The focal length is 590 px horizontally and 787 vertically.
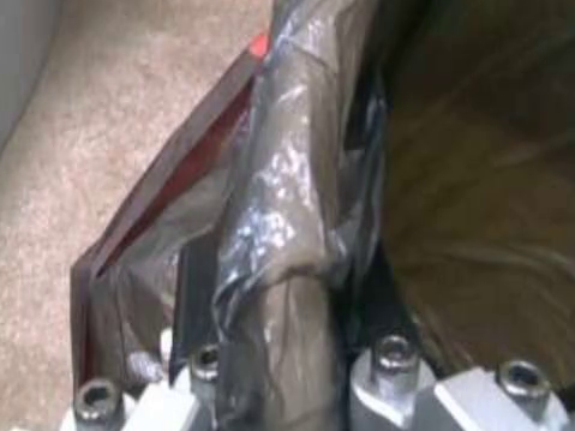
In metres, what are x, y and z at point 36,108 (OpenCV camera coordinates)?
(-0.345, -0.110, 0.781)

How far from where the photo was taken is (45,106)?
2.577ft

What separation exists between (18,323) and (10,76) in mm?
280

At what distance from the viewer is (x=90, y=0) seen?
948 mm

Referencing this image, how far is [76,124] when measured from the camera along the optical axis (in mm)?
762

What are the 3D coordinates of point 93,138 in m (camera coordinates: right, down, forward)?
(-0.252, -0.075, 0.745)

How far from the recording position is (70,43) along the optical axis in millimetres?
876

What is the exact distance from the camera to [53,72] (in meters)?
0.828

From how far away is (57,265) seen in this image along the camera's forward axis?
0.617 meters

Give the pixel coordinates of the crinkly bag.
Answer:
[293, 246]

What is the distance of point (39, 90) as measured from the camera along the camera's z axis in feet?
2.635

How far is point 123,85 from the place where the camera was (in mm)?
815
